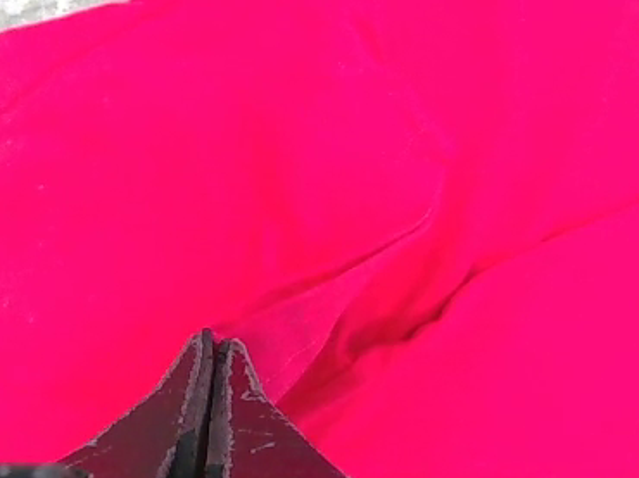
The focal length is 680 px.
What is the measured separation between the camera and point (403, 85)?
27.9 centimetres

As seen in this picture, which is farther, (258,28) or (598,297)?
(598,297)

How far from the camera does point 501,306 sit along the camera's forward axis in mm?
288

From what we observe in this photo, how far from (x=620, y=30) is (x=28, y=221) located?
28.4cm

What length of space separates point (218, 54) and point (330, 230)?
0.250 feet

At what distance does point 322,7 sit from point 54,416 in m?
0.181

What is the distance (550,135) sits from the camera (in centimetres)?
31.3

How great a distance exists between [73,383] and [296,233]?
95mm

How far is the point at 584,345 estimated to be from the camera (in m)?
0.306

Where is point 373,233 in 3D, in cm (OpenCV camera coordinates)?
(2.0, -0.2, 26.1)

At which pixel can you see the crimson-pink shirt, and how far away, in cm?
(387,114), 27.2 cm

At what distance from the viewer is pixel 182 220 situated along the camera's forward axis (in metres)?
0.235

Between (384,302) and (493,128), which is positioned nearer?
(384,302)

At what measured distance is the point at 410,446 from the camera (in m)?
0.260

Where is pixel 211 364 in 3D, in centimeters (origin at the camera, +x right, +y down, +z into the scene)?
(-2.0, 2.4, 12.5)

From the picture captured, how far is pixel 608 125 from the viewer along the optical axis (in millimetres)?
330

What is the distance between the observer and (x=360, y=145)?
0.263m

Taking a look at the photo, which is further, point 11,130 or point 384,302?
point 384,302
